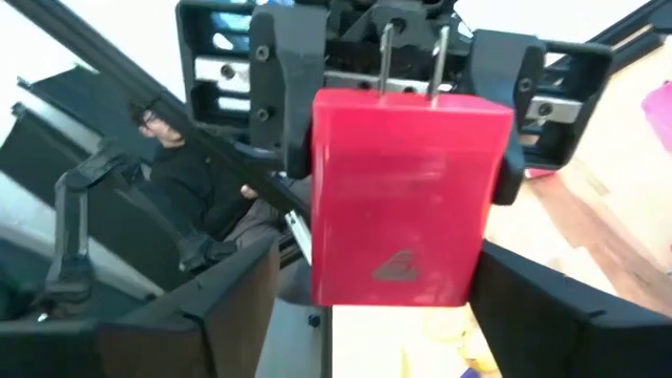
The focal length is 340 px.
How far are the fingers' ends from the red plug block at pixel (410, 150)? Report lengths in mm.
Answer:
41 mm
